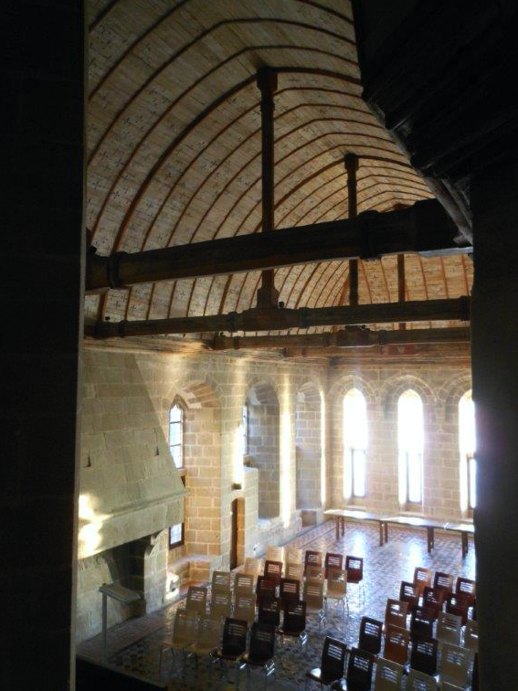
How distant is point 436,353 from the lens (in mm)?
15992

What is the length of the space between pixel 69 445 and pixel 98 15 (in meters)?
6.03

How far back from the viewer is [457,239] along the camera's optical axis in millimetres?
3992

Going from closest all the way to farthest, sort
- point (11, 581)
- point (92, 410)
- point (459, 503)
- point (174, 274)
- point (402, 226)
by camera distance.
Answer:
point (11, 581), point (402, 226), point (174, 274), point (92, 410), point (459, 503)

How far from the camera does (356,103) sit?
827 centimetres

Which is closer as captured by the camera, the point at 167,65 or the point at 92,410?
the point at 167,65

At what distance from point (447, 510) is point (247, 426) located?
7365 millimetres

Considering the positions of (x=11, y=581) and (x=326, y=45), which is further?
(x=326, y=45)

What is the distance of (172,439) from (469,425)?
10484mm

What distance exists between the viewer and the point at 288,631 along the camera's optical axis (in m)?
9.75

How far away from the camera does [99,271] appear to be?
6309mm

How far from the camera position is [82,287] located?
10.1 feet

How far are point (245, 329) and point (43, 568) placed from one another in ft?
20.5

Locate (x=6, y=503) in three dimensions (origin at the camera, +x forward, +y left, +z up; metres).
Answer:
(2.82, 1.27, -0.79)

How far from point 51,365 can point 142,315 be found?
8.35 m

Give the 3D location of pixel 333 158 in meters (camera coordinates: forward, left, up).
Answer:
(11.46, -1.53, 3.81)

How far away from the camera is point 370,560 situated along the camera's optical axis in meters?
15.8

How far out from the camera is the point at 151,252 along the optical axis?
19.8 feet

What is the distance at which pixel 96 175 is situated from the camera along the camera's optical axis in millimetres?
8695

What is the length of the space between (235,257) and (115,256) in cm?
155

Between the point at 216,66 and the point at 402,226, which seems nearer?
the point at 402,226

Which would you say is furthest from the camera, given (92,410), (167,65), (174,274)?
(92,410)

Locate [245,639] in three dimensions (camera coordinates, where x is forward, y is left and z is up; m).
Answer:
(8.88, 0.22, -4.64)
